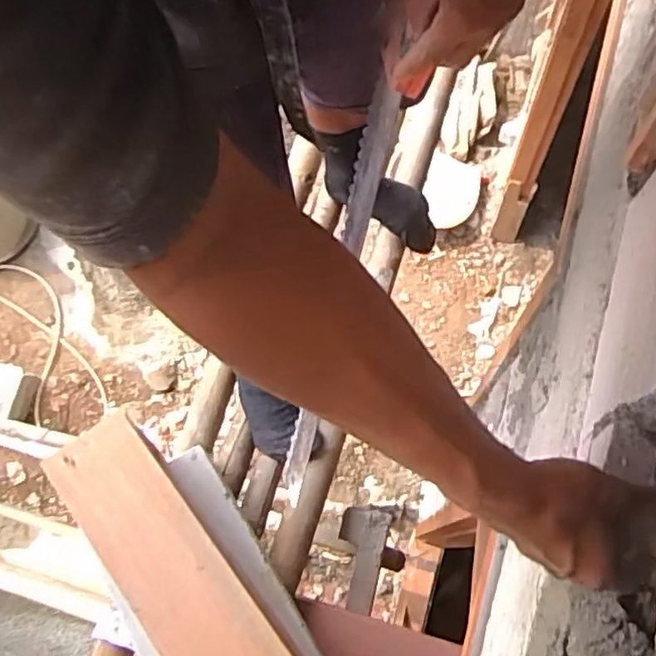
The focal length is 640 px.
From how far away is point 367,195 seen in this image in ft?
1.834

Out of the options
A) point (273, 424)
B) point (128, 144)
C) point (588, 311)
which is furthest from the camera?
point (273, 424)

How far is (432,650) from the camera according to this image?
0.922 m

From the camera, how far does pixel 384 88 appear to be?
559 millimetres

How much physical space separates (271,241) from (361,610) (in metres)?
0.825

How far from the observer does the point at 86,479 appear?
2.459 feet

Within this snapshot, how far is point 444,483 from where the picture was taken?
32.0 cm

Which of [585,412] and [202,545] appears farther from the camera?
[202,545]

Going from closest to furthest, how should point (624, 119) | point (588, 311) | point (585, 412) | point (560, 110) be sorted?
point (585, 412) → point (588, 311) → point (624, 119) → point (560, 110)

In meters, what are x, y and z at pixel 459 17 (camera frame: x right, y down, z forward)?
(0.085, -0.196, 0.428)

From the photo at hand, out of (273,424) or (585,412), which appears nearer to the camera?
(585,412)

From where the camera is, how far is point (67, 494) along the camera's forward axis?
0.740m

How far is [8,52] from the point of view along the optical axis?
0.617 ft

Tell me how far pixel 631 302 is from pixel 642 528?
6.23 inches

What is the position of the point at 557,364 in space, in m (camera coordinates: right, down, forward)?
(0.214, 0.034, 0.586)

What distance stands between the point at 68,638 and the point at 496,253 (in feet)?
7.460

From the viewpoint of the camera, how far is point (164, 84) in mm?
222

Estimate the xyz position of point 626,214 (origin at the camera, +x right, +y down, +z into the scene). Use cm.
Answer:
(24.1, -9.0, 51.6)

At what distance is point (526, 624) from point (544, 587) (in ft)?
0.122

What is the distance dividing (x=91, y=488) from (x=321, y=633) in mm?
411

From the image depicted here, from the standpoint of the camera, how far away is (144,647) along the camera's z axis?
0.817 m

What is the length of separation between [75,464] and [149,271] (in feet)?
1.875
